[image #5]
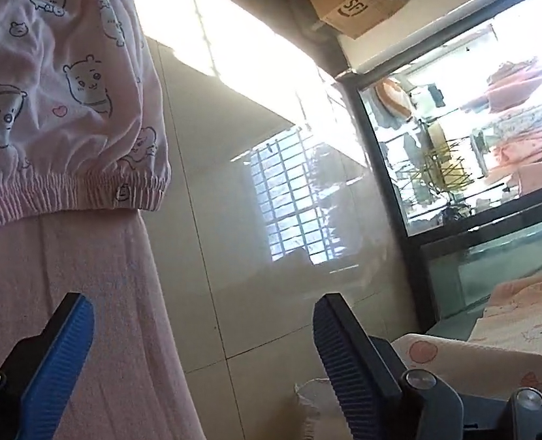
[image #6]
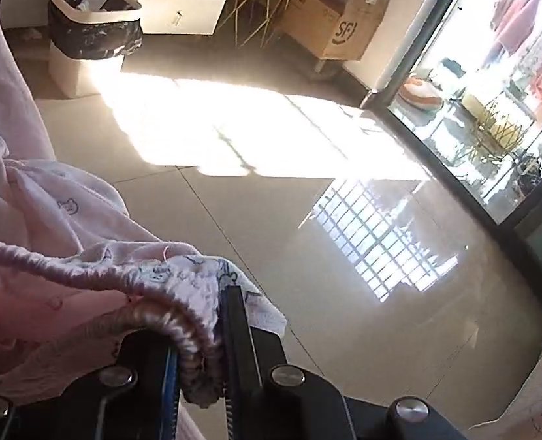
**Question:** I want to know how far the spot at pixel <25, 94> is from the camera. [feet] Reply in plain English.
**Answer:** The camera is 1.0 feet from the spot at pixel <25, 94>.

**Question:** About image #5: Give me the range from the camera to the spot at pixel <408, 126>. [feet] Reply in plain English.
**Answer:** About 8.3 feet.

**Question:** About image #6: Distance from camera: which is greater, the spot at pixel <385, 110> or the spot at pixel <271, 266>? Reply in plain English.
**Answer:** The spot at pixel <385, 110>.

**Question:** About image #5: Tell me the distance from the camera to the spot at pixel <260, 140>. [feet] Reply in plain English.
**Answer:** 3.9 feet or so.

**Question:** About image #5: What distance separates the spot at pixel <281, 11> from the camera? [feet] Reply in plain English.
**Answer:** Estimated at 5.2 feet.

